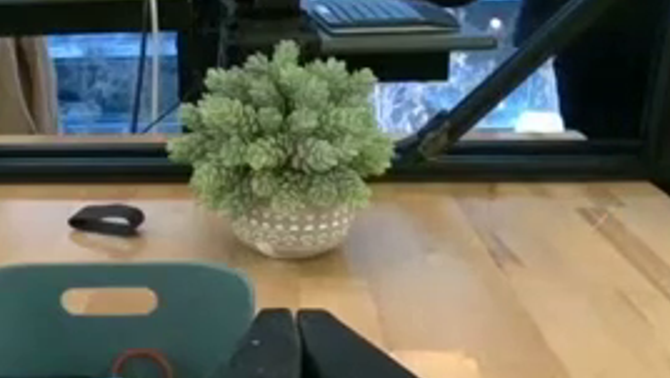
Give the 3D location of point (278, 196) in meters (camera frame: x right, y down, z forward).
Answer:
(-0.040, 0.005, 0.552)

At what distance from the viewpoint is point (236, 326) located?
1.263 feet

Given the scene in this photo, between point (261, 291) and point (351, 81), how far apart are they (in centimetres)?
15.4

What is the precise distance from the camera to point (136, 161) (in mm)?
773

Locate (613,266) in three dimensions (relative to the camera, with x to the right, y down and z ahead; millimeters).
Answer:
(193, 55, 612)

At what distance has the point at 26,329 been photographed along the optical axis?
37.8 cm

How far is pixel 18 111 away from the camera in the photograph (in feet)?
7.87

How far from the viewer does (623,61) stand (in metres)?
0.89

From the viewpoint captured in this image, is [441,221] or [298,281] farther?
[441,221]

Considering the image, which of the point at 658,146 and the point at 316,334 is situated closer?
the point at 316,334

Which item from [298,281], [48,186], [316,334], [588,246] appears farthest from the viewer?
[48,186]

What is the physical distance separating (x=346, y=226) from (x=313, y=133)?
80 millimetres

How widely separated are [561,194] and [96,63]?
2.22m

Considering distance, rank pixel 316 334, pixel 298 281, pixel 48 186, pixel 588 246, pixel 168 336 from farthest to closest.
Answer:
pixel 48 186
pixel 588 246
pixel 298 281
pixel 168 336
pixel 316 334

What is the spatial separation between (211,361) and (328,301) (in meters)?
0.15

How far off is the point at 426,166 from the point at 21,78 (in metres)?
2.02

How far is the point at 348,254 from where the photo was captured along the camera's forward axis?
613 millimetres

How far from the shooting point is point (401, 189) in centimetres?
76.4

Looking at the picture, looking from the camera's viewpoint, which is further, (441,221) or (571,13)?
(571,13)

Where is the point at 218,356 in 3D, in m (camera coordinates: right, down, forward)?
(-0.058, 0.083, 0.394)

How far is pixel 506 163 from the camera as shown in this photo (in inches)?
31.10

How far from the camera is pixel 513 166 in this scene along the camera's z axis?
2.590 feet

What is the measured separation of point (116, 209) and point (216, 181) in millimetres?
148
